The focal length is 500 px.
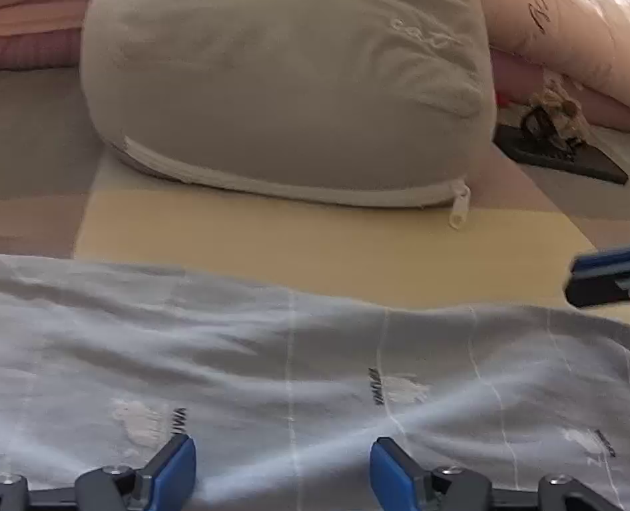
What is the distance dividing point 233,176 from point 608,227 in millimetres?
306

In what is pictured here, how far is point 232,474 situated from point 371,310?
107 mm

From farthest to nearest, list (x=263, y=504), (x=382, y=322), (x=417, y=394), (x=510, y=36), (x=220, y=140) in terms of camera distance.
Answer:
(x=510, y=36)
(x=220, y=140)
(x=382, y=322)
(x=417, y=394)
(x=263, y=504)

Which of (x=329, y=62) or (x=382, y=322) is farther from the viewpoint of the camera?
(x=329, y=62)

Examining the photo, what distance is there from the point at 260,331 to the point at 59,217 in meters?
0.135

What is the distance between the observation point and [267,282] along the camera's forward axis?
0.767ft

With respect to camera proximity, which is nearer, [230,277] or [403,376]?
[403,376]

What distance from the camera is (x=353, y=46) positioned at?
0.300 m

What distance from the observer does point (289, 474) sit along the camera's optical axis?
15.7cm

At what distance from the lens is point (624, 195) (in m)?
0.441

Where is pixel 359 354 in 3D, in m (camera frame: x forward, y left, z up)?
(0.210, -0.019, -0.042)

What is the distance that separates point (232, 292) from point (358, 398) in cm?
7.5

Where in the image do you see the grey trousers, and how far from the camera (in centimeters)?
(288, 374), 19.3 centimeters

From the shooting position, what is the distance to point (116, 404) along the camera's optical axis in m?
0.164

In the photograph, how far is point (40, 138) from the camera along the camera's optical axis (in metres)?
0.318

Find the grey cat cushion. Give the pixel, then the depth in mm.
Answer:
[288, 54], 287 mm

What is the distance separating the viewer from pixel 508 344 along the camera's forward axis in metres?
0.234

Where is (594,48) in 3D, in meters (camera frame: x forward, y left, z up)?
(0.530, -0.358, 0.280)

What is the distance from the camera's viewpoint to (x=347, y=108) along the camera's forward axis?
288mm
